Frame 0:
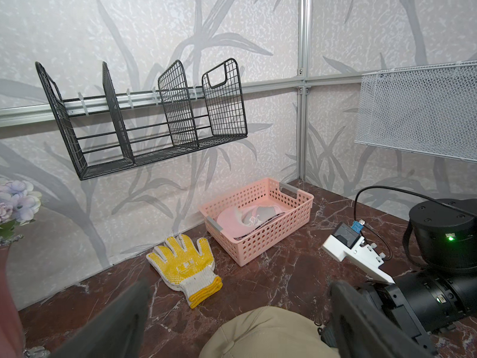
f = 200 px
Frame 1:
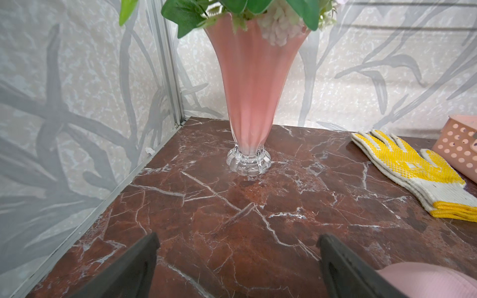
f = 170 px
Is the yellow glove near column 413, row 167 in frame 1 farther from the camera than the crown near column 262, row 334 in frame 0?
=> yes
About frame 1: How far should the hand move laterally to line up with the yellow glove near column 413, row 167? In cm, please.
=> right by 34.0
